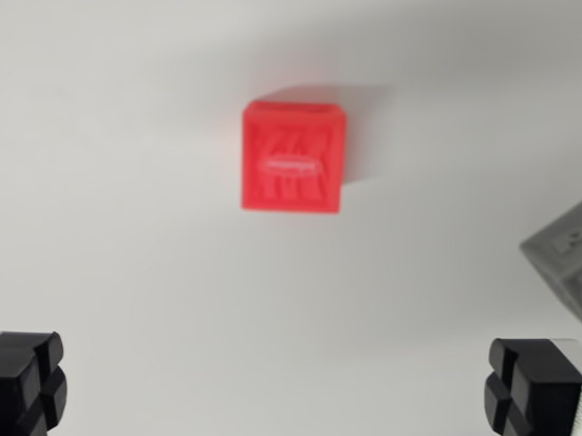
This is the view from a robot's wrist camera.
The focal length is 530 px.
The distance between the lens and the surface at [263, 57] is 31.7 centimetres.
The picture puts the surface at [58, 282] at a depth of 36.3 centimetres.
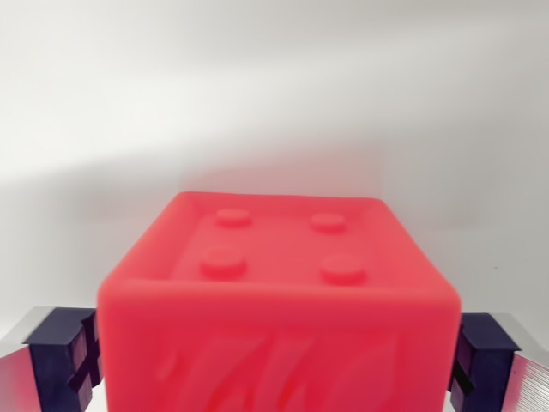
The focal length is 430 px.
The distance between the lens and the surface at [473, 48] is 10.4 centimetres.
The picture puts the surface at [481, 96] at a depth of 10.7 centimetres.
